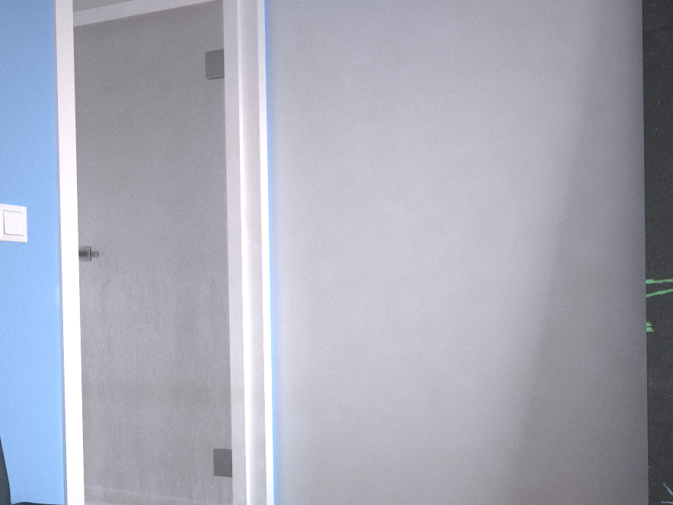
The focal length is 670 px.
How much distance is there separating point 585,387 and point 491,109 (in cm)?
95

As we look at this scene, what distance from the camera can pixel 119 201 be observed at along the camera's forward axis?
2.70 meters

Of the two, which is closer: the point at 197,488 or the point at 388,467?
the point at 388,467

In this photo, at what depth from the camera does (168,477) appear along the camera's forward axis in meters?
2.57

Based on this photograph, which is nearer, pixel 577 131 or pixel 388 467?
pixel 577 131

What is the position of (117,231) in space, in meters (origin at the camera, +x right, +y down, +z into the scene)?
(-0.88, -0.08, 2.70)

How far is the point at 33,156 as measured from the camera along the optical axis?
1.55m

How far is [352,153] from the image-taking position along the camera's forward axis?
8.11 ft

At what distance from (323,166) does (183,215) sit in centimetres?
57

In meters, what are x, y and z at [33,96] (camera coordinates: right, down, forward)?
(-0.69, -0.36, 1.56)

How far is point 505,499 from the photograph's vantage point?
7.23ft

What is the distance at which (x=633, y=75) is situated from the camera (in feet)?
6.96

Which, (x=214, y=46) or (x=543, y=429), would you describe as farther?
(x=214, y=46)

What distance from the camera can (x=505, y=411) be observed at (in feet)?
7.28

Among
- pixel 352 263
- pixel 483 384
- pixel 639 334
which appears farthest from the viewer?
pixel 352 263

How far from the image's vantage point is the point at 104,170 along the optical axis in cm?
273

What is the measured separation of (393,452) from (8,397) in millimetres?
1360

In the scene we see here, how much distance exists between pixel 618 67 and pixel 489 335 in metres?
0.92

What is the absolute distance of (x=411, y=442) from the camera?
7.67 feet

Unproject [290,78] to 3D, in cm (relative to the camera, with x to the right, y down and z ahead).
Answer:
(-17, -65, 258)

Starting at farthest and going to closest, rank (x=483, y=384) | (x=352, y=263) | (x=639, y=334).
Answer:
(x=352, y=263) > (x=483, y=384) > (x=639, y=334)

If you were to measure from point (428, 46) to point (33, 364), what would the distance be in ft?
5.37

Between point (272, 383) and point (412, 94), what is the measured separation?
1174mm
